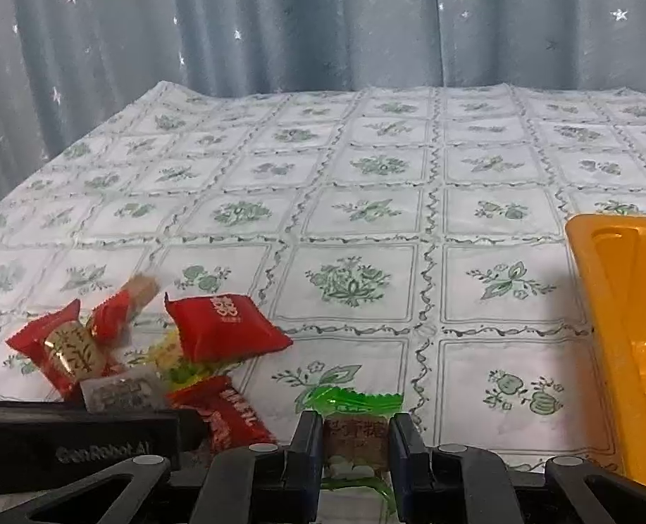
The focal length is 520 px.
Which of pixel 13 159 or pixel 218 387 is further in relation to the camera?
pixel 13 159

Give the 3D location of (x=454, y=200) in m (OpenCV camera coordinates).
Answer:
(0.102, -0.049, 0.403)

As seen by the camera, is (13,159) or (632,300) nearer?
(632,300)

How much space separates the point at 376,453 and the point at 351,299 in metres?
0.194

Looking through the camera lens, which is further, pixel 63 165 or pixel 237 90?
pixel 237 90

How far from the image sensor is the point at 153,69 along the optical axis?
0.799 meters

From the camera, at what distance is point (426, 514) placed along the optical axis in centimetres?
8.9

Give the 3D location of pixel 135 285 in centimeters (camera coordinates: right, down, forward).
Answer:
(-13.1, 1.5, 35.2)

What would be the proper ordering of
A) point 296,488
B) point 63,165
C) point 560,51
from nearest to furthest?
point 296,488
point 63,165
point 560,51

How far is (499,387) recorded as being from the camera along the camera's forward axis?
24.4 cm

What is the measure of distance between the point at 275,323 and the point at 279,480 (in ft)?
0.724

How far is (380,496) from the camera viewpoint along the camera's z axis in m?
0.205

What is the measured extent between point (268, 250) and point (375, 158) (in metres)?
0.171

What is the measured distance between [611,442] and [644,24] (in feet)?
2.114

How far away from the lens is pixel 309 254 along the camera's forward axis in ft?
1.194

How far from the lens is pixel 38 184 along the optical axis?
0.575 m

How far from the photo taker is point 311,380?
0.268m

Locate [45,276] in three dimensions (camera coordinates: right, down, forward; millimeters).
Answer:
(-230, 9, 395)

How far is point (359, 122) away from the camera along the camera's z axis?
0.571m

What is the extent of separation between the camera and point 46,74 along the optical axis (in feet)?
2.703

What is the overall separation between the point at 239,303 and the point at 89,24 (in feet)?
2.389

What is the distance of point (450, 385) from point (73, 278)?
11.75 inches

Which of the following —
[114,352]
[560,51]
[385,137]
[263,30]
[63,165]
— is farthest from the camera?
[263,30]
